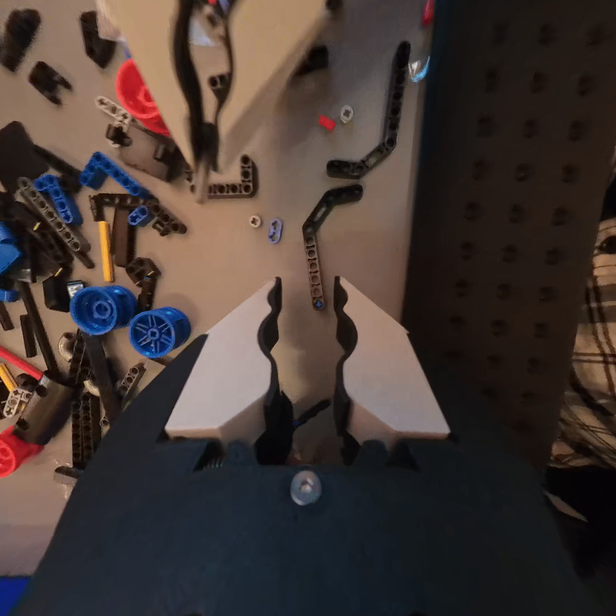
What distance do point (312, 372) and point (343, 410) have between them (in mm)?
112

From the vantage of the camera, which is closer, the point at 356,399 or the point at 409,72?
the point at 356,399

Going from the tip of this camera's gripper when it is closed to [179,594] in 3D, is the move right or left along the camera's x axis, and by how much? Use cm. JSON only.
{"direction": "left", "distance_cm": 1.9}

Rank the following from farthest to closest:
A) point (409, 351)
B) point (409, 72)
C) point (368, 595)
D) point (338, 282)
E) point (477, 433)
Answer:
1. point (409, 72)
2. point (338, 282)
3. point (409, 351)
4. point (477, 433)
5. point (368, 595)

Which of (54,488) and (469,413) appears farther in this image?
(54,488)

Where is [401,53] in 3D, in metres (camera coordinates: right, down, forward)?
(0.051, -0.140, 0.142)

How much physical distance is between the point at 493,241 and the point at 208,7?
20.5 cm

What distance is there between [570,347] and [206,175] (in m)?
0.21

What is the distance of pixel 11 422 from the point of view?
0.651 ft

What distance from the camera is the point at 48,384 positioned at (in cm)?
17.8

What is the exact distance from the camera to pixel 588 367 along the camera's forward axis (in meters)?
0.18

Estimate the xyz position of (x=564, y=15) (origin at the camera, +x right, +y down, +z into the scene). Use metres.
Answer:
(0.125, -0.143, 0.126)

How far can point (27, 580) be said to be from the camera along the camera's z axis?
0.721 ft

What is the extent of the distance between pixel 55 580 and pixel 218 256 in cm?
15.3

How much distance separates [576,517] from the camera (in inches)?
12.08

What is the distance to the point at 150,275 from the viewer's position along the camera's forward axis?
16.9 cm

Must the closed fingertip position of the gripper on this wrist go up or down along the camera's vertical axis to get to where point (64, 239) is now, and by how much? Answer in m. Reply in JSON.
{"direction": "up", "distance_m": 0.029}

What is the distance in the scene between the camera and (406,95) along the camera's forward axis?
152mm

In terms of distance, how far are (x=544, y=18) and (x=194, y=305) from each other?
0.804ft

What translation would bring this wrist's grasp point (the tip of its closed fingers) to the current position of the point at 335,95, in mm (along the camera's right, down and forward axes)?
(16, -111, 3)

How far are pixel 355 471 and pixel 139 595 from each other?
0.04 m

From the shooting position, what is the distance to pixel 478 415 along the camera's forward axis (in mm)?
66

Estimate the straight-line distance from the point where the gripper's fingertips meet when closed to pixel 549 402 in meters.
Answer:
0.16

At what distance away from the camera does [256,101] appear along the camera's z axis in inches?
3.28

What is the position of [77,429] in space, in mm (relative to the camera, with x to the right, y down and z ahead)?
(-169, 89, 190)

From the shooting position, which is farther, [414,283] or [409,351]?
[414,283]

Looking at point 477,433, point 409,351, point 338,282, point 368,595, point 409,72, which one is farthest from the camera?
point 409,72
